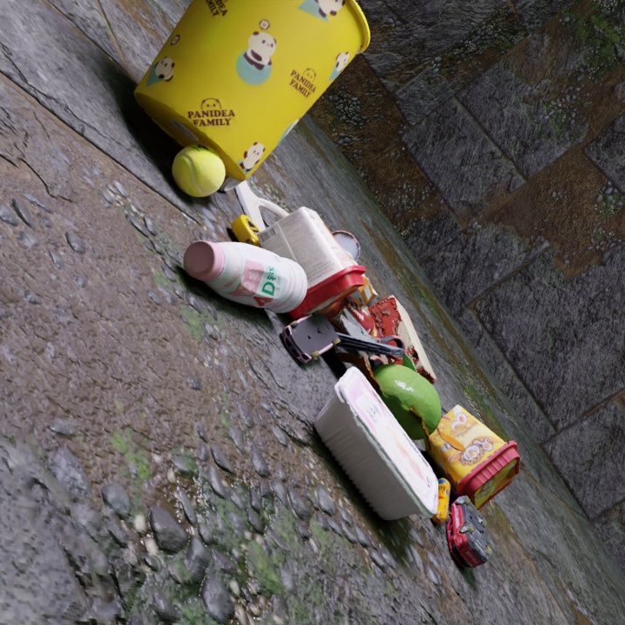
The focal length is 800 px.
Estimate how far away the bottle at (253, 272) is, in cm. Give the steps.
Edge pixels: (183, 258), (307, 290)
Real size ≈ 14.4 cm
Size in pixels = √((307 − 183)² + (290 − 258)²) = 128 px
Distance = focal length × real size / size in pixels = 800 × 14.4 / 128 = 90.0 cm
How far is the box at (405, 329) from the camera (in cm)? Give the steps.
Edge pixels: (389, 294), (433, 383)
Real size ≈ 17.7 cm
Size in pixels = √((433 − 389)² + (383 − 294)²) = 99 px
Distance = focal length × real size / size in pixels = 800 × 17.7 / 99 = 143.0 cm
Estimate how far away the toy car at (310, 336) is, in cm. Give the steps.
Edge pixels: (288, 351), (330, 322)
Real size ≈ 6.6 cm
Size in pixels = √((330 − 288)² + (351 − 322)²) = 51 px
Distance = focal length × real size / size in pixels = 800 × 6.6 / 51 = 103.5 cm
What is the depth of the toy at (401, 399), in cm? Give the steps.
Edge pixels: (344, 353), (425, 450)
Real size ≈ 17.8 cm
Size in pixels = √((425 − 344)² + (450 − 353)²) = 126 px
Distance = focal length × real size / size in pixels = 800 × 17.8 / 126 = 113.0 cm
